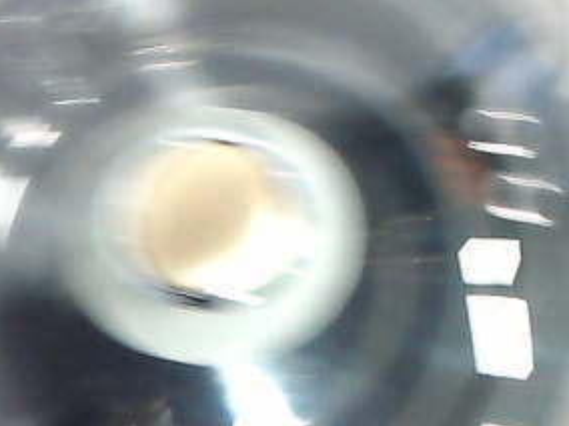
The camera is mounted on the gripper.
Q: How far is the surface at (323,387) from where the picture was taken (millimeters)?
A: 387 mm.
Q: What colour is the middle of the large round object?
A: Tan or beige
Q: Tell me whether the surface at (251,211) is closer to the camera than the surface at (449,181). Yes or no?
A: Yes.
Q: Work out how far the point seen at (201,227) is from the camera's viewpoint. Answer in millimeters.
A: 232 mm.
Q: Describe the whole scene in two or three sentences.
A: The photo is very blurry and shows a pale, round shape with a tan middle, set against a dark grey, shiny background. Bright white patches and streaks that look like reflections appear on the right and left. A blurred patch of blue and reddish brown is near the upper right.
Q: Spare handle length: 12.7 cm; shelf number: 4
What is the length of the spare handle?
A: The spare handle is 12.7 cm long.
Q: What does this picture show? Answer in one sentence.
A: It shows a blurred close view of a pale ring-like object with a tan centre, surrounded by dark grey and bright reflections.
